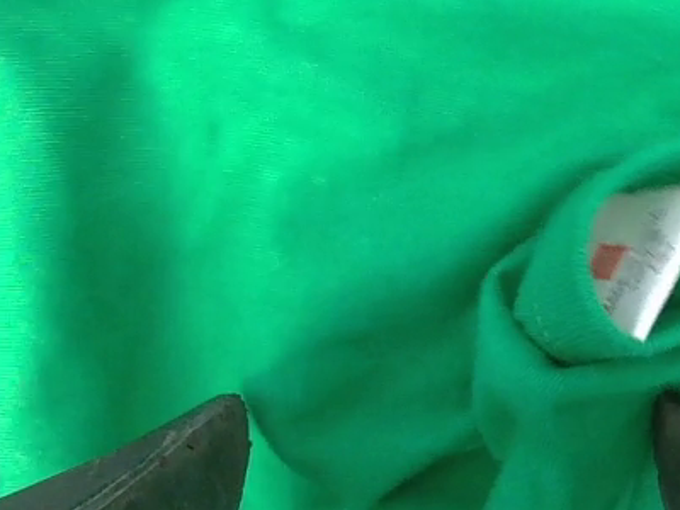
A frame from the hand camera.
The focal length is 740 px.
Let me know the depth of the point at (672,5). (in centimeters) Answer in JSON.

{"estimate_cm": 12.5}

Estimate the distance from the camera to the point at (73,41). (in centimeters) Answer in JSON.

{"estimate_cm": 15.8}

closest to cam between the point at (636,289) and the point at (335,393)? Answer in JSON.

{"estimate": "point at (636,289)"}

How far is the point at (578,430) from where the picture was taken (centimeters)? Answer in JSON.

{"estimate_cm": 13.2}

How far is the point at (335,393) located from the point at (218,97) (centimeters)? Answer in JSON.

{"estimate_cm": 6.5}

I want to know how far the point at (17,104) is from the camera. (in centimeters) Answer in JSON.

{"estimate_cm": 16.0}

